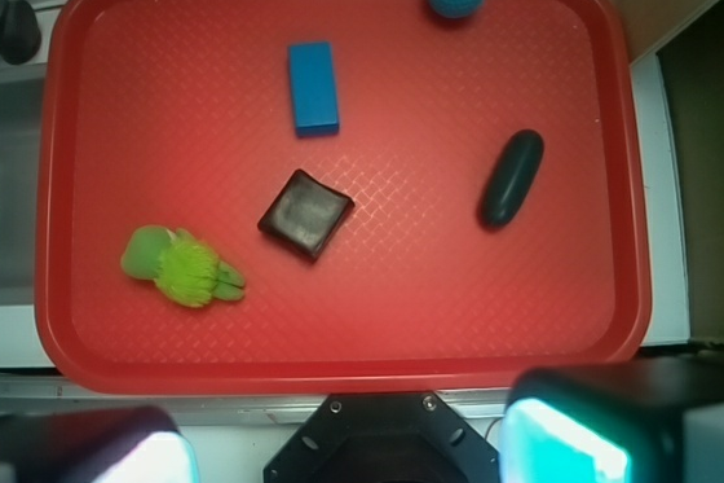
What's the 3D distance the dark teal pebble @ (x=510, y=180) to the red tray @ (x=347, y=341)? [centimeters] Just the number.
14.7
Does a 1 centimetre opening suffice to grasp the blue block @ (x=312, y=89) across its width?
No.
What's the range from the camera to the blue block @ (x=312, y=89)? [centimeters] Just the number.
27.6
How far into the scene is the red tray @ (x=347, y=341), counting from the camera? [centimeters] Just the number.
27.8
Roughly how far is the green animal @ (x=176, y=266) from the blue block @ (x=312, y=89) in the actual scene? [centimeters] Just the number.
14.2
